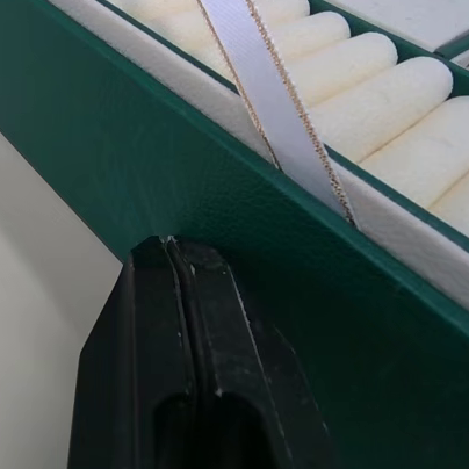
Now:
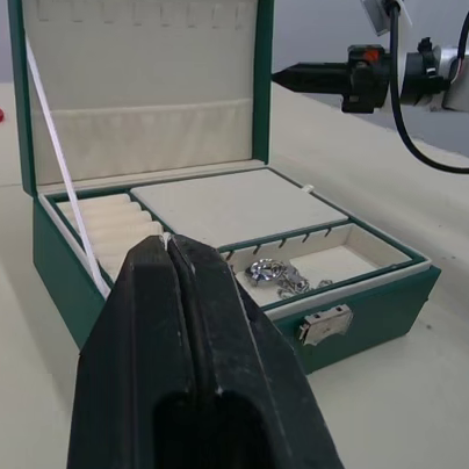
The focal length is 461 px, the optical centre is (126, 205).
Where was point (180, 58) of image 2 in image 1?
out of view
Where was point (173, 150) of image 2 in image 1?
out of view
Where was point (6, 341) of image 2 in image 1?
out of view
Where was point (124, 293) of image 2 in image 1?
on the gripper
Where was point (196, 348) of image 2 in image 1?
on the gripper
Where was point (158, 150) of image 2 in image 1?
out of view
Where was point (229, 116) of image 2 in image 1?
out of view
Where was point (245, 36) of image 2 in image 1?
out of view
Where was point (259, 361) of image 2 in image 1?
on the gripper
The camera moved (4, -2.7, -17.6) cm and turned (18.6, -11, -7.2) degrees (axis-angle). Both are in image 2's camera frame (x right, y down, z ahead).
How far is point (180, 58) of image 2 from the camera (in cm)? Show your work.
In image 1: out of view, so can't triangulate
Estimated depth ≈ 38.0 cm
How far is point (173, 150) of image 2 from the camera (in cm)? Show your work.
In image 1: out of view, so can't triangulate
Estimated depth ≈ 39.7 cm
